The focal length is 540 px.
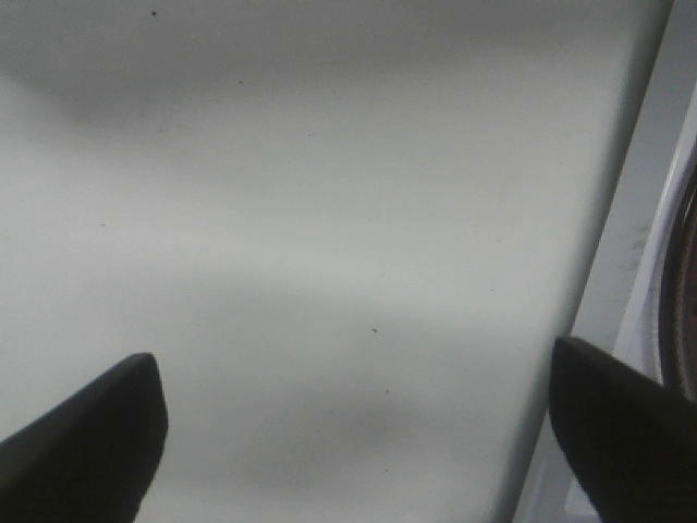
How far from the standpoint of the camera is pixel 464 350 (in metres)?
0.271

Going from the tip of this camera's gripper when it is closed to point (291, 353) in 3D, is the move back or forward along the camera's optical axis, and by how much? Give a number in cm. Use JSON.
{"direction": "forward", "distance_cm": 13.0}

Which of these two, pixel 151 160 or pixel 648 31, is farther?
pixel 648 31

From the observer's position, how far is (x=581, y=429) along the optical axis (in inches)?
4.25

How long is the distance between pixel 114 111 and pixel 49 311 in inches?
3.35

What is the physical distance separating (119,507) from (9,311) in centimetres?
15.5

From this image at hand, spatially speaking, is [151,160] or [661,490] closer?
[661,490]

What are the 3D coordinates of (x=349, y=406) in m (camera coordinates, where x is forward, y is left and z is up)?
(0.261, 0.000, -0.079)

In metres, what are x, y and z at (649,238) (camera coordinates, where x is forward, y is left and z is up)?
(0.239, -0.130, 0.002)

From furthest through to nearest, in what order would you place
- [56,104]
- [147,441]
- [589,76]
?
[589,76]
[56,104]
[147,441]

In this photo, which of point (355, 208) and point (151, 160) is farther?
point (355, 208)

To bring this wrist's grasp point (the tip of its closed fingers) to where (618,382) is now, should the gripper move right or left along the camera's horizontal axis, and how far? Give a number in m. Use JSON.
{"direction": "right", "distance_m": 0.047}

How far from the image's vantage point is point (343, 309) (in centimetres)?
25.4

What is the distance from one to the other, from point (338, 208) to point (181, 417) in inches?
4.56

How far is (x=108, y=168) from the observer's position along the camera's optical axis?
0.730 feet

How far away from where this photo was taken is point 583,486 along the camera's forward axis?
109 millimetres

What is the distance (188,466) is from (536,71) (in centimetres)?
24.4

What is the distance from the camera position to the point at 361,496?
0.268 m

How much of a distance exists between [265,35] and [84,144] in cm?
8.6

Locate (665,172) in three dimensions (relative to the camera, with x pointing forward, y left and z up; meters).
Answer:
(0.240, -0.138, 0.030)

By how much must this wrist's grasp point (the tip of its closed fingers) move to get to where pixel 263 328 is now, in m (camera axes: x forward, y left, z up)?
(0.125, 0.039, -0.008)

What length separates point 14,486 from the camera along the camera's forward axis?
0.229 feet

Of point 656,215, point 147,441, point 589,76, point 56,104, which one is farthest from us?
point 589,76

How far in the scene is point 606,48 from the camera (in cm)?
26.9

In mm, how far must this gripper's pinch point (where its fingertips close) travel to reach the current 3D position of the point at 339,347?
136

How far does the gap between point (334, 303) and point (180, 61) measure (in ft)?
0.404

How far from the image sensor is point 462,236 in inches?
10.37
